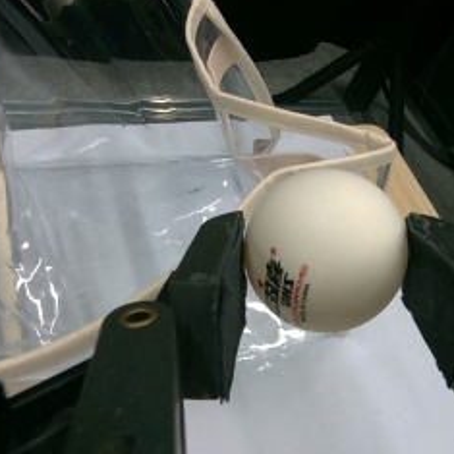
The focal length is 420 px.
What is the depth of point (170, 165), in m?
0.406
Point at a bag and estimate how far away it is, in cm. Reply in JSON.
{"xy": [60, 170], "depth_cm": 36.5}
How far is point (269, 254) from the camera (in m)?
0.088
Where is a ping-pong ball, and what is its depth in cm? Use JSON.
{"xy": [327, 244], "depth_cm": 8.4}
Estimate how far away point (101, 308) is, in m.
0.314
